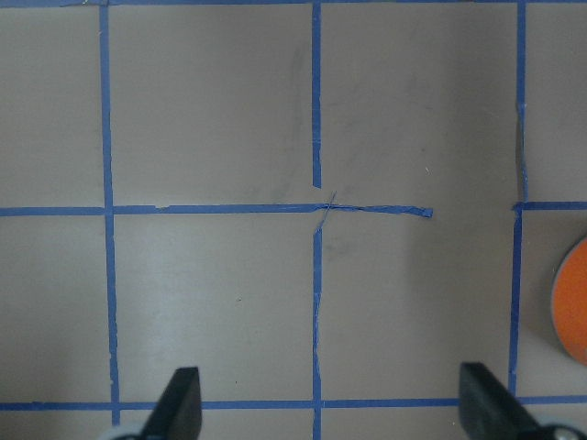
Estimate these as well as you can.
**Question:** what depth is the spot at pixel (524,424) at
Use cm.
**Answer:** It's roughly 11.0 cm from the lens.

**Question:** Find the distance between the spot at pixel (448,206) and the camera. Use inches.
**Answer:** It's roughly 19.8 in from the lens.

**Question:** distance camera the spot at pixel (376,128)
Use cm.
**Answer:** The spot at pixel (376,128) sits about 49.5 cm away.

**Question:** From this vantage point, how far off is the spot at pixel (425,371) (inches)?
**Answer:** I'd say 20.4 in.

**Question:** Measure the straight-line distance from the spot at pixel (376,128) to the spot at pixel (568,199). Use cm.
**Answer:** It comes to 24.4 cm.

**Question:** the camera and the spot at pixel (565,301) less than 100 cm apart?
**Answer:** yes

